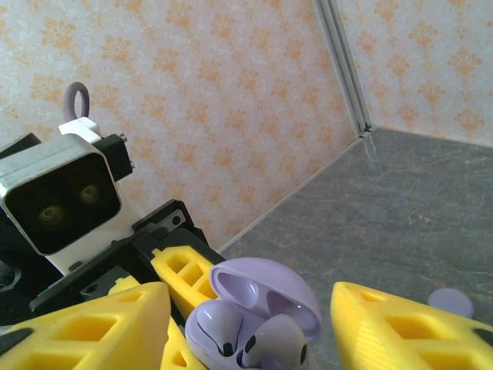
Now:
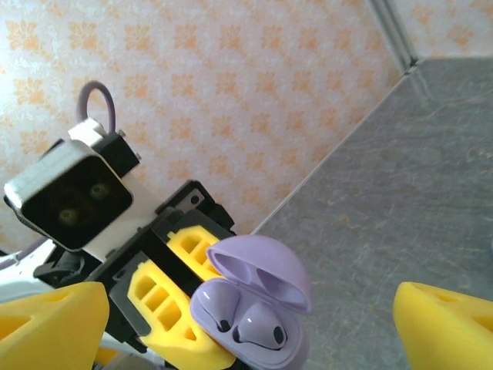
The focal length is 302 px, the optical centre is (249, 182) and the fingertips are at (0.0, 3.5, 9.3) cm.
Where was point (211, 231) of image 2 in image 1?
[201, 253]
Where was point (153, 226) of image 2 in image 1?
[134, 240]
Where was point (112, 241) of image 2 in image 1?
[80, 252]
